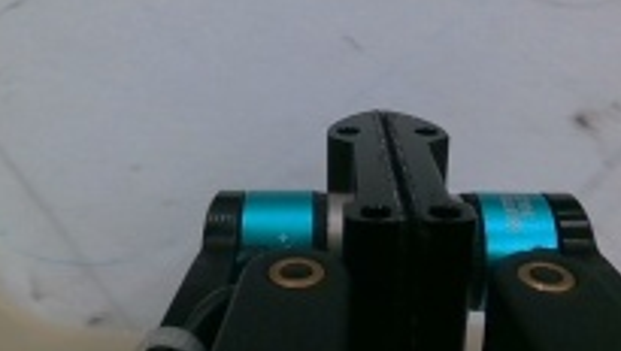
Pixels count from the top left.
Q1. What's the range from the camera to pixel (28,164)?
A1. 14.3 cm

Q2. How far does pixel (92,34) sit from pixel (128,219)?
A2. 5.0 cm

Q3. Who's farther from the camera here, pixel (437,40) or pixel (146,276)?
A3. pixel (437,40)

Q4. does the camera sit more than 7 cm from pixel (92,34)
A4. yes

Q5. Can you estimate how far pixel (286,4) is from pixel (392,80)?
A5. 3.4 cm

